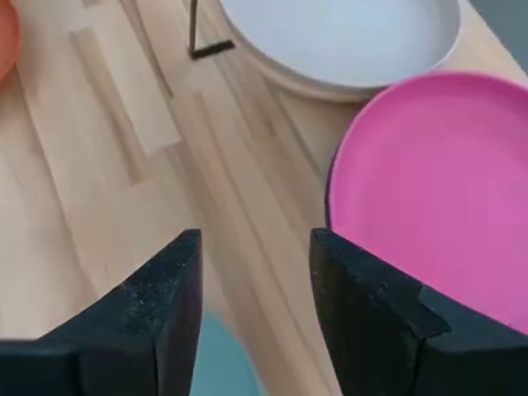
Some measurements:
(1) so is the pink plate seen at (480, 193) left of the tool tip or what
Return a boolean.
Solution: False
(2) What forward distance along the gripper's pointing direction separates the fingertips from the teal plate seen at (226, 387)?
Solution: 7.7 in or so.
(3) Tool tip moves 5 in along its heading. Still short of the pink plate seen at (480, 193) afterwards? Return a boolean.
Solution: True
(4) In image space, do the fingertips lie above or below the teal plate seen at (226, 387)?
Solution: The fingertips appear above the teal plate seen at (226, 387) in the 2D image.
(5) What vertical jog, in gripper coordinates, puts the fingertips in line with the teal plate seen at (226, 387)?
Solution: The gripper's vertical error to the teal plate seen at (226, 387), expressed in its own frame, is 10.0 in down.
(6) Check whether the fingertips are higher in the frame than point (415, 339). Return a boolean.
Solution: True.
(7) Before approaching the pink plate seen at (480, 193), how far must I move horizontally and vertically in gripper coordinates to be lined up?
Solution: Move the gripper 6.6 in to the right and 2.6 in down.
